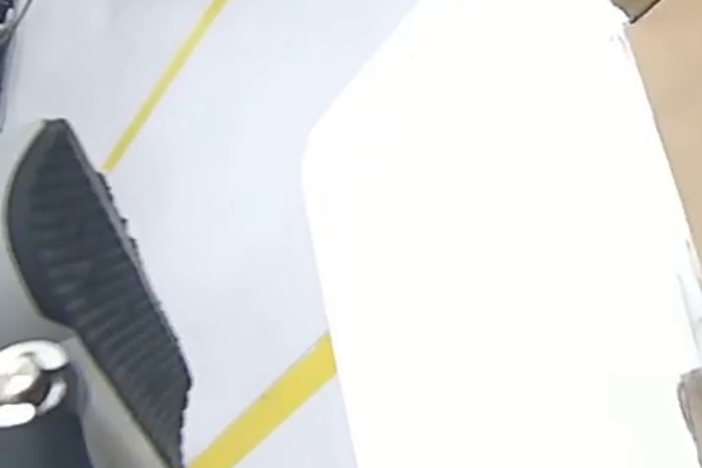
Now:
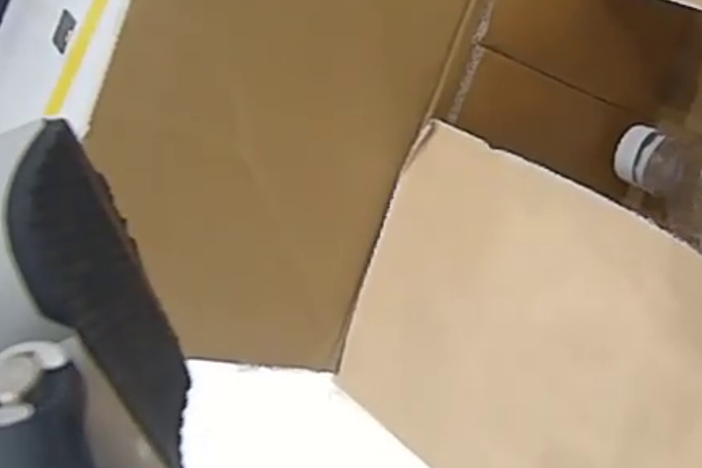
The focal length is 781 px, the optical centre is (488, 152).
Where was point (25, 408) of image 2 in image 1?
on the gripper
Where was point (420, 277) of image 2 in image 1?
out of view
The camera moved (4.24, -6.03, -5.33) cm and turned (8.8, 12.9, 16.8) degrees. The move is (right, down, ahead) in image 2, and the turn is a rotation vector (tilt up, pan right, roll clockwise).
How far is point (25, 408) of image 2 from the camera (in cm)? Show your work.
Match in image 1: it moves with the camera, so can't triangulate
Depth ≈ 7.6 cm
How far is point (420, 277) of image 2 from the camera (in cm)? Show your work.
Match in image 1: out of view, so can't triangulate
Depth ≈ 30.4 cm
